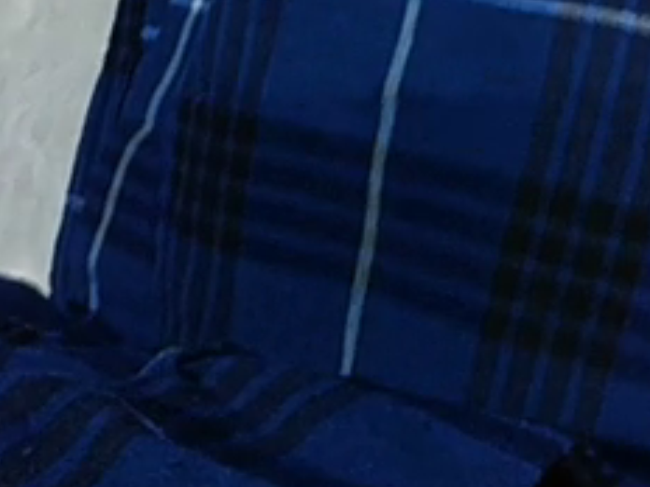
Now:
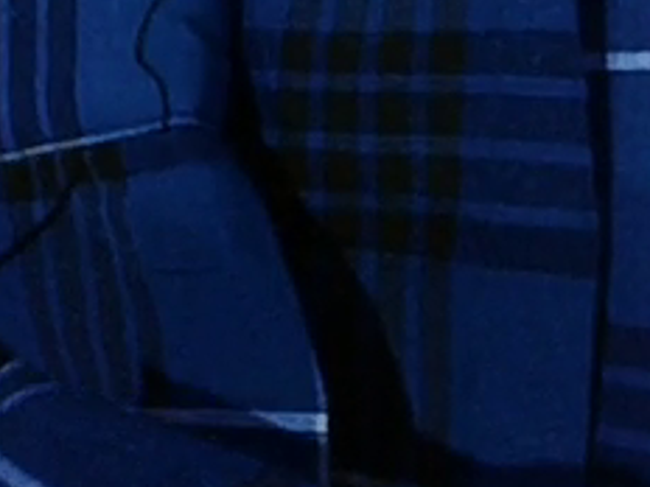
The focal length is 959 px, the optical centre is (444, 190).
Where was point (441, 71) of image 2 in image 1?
out of view
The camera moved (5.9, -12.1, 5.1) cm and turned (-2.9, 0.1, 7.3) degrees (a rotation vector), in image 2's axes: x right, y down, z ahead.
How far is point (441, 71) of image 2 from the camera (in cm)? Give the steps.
Same point in image 1: out of view, so can't triangulate
Depth by eye ≈ 15.5 cm
